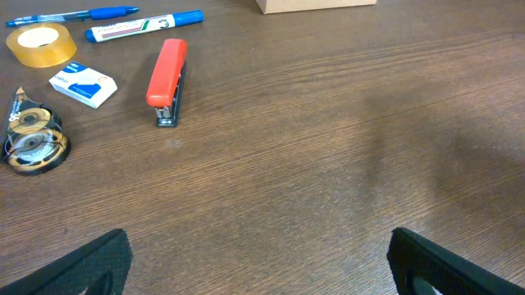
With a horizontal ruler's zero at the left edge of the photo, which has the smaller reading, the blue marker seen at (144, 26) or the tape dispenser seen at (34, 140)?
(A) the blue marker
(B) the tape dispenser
B
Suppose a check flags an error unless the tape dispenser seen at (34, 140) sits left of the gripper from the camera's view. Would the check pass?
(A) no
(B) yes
B
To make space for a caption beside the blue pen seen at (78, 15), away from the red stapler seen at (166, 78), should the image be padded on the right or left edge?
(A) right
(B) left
B
